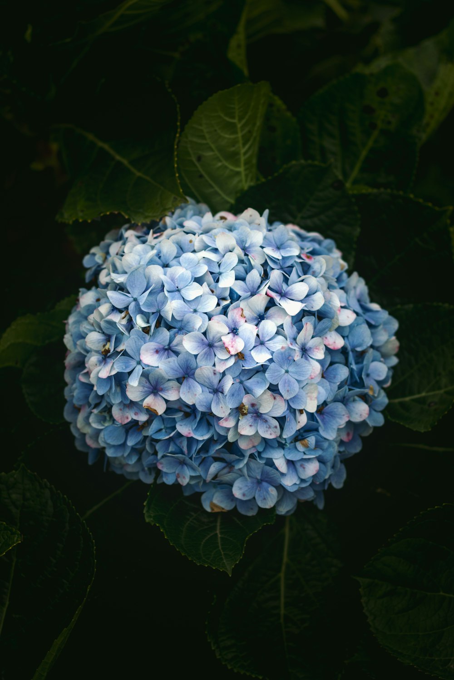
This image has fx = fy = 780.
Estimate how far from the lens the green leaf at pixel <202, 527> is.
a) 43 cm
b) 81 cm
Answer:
a
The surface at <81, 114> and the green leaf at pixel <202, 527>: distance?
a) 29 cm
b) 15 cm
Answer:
a
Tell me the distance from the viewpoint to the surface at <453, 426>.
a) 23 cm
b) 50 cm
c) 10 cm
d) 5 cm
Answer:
b
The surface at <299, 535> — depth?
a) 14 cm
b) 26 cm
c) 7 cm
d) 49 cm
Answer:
d
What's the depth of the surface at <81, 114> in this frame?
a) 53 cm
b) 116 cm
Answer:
a
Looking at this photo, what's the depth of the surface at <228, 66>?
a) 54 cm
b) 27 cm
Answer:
a
